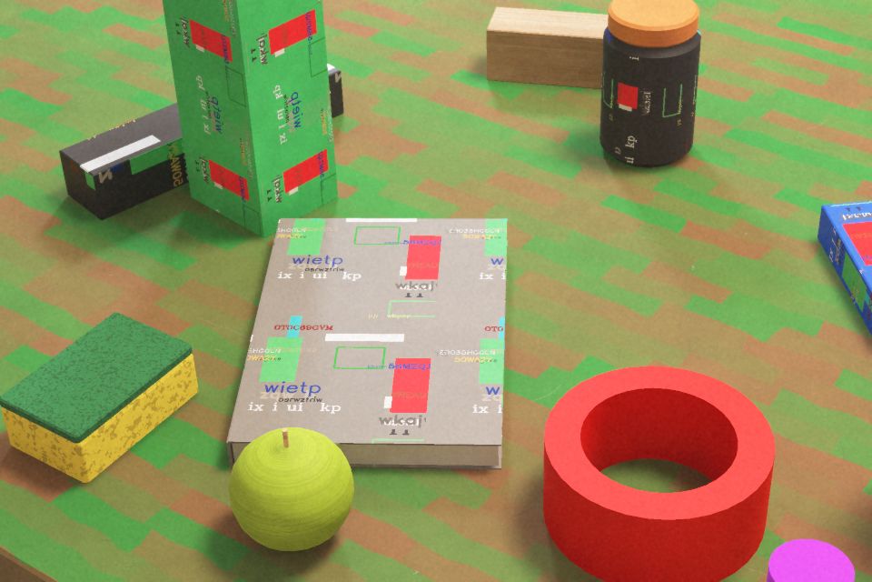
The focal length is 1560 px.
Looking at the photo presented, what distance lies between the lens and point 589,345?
89.4cm

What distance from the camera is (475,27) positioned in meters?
1.218

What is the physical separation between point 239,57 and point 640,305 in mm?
278

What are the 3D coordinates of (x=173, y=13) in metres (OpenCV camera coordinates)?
(-0.159, -0.168, 0.945)

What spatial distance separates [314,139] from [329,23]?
270mm

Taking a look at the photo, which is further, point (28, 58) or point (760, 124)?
point (28, 58)

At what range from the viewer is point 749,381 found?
86.4 cm

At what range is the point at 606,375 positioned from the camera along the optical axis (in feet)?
2.614

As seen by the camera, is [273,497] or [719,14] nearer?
[273,497]

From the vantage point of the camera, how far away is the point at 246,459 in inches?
29.51

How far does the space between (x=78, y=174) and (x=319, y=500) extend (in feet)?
1.205

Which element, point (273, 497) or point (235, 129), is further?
point (235, 129)

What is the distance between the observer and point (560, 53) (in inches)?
44.20

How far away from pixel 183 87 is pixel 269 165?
0.075 metres

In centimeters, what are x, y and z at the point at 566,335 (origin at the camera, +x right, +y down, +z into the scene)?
(7.5, 2.5, 90.2)

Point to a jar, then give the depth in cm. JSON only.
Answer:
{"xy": [649, 81], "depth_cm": 100.0}

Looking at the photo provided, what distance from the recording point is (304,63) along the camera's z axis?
954 mm

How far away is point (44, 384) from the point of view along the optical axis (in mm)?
826
